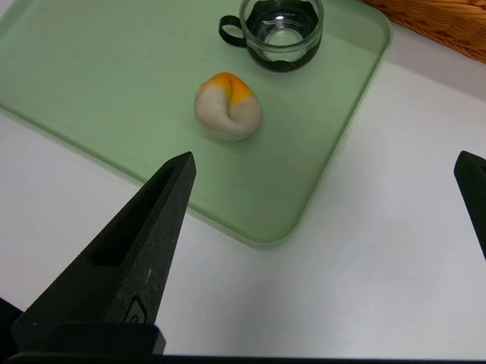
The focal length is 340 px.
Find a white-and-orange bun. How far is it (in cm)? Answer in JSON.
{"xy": [227, 106], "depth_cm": 29.6}
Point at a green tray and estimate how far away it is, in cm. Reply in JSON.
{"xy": [94, 59], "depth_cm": 35.5}
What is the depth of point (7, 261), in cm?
30.6
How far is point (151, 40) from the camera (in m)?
0.360
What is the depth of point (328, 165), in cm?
31.8
